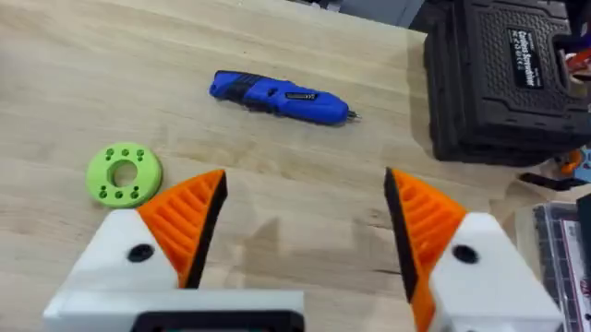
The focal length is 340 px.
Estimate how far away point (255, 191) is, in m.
0.48
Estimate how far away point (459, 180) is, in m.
0.53
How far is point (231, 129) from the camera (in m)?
0.51
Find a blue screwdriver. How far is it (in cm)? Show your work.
Position in the image: (268, 95)
Edge pixels: (212, 83), (356, 113)
Size in the image = √((356 - 212)² + (113 - 83)²) = 147 px
Actual size ≈ 22.1 cm
Distance from the camera = focal length · actual size / size in the image = 340 · 22.1 / 147 = 51.1 cm
